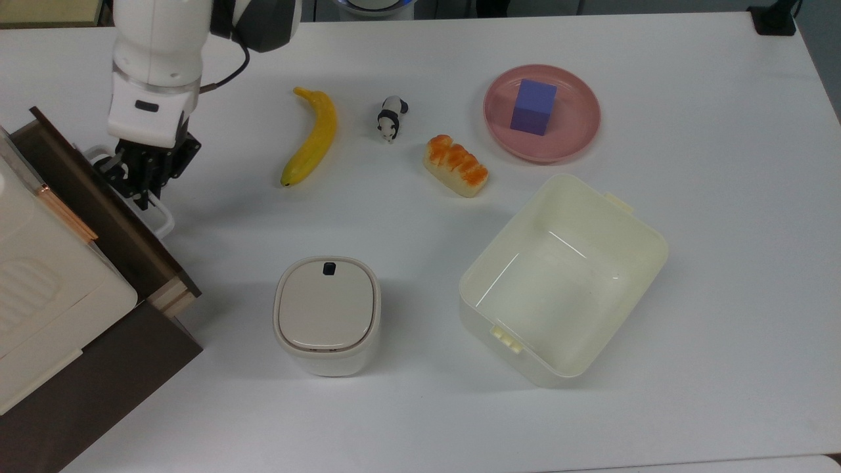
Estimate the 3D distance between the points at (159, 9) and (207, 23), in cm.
5.3
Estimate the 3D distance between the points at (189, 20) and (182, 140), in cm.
17.7
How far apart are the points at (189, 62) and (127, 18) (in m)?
0.069
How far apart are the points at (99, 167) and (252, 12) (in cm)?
25.1
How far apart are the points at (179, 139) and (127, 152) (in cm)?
5.9
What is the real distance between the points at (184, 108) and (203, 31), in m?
0.083
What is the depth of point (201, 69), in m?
0.623
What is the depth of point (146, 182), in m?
0.725
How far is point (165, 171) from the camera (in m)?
0.730
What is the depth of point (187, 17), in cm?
54.2
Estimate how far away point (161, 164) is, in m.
0.720
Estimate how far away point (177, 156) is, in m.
0.751
